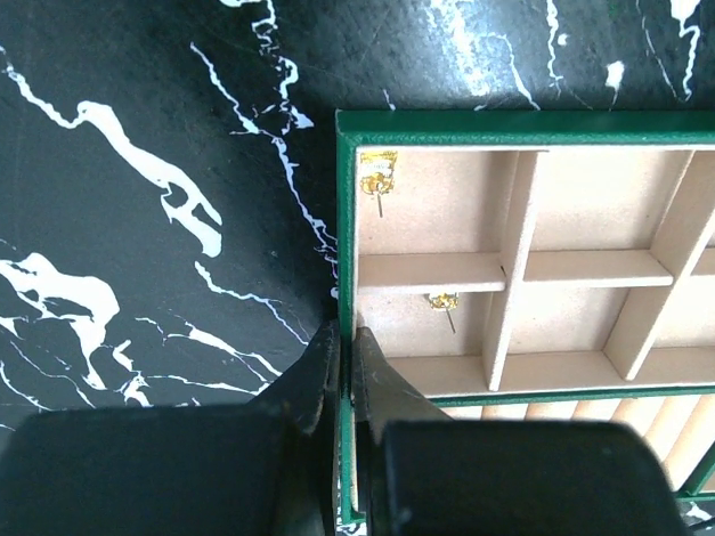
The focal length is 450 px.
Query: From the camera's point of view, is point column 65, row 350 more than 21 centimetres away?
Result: No.
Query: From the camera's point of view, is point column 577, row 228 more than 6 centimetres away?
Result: Yes.
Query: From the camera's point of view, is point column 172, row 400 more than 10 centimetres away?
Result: Yes.
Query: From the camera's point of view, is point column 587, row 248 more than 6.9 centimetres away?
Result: Yes.
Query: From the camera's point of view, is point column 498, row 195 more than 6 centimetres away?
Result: Yes.
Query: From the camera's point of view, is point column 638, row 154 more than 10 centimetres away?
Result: Yes.
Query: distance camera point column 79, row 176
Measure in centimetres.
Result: 12.1 centimetres.
